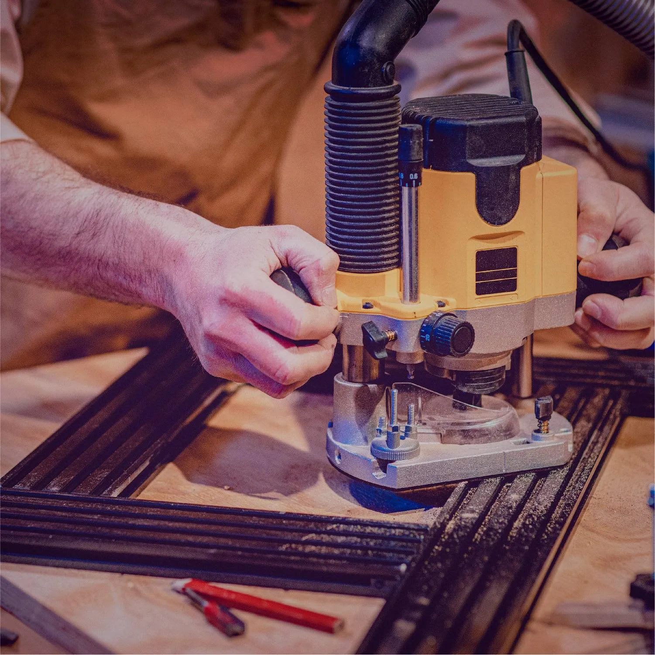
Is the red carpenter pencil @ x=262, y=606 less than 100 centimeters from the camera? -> yes
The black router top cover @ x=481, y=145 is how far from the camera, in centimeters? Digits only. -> 76.8
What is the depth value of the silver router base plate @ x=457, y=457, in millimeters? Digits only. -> 835
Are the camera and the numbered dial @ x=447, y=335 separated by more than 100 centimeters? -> no
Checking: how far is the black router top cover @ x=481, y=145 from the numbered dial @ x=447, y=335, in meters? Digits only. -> 0.115
